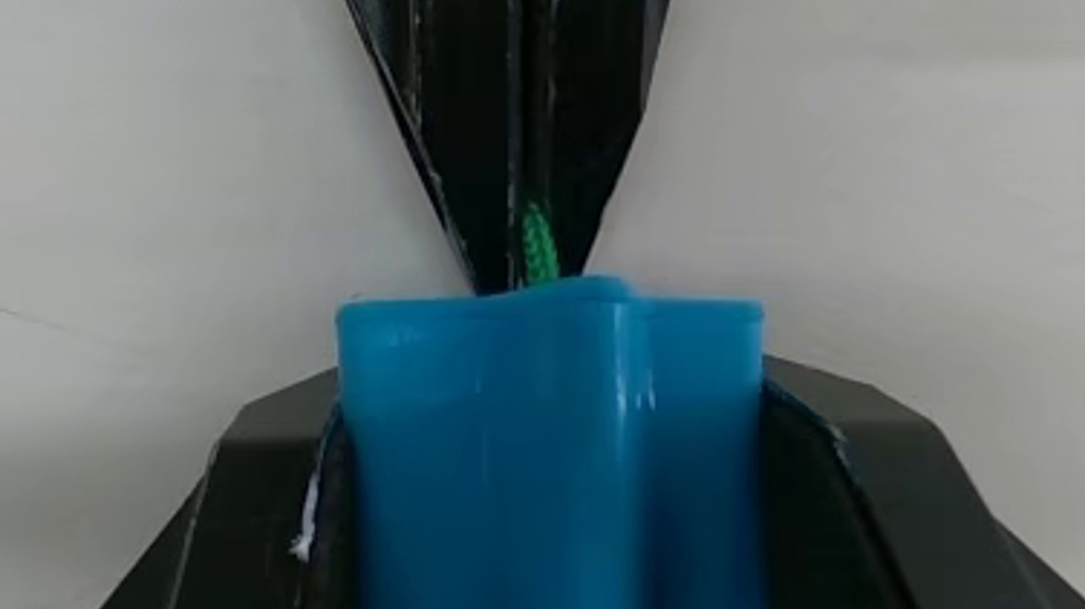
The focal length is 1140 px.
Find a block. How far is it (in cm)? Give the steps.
Pixel: (552, 500)
Edge pixels: (359, 503), (754, 496)
Apparent size = sqrt((754 - 359)^2 + (503 - 496)^2) = 395 px
Physical size ≈ 2.8 cm
Distance = focal length * physical size / apparent size = 1140 * 2.8 / 395 = 8.1 cm
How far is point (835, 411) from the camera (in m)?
0.077
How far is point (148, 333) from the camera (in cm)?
9.9
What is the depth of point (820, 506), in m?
0.072
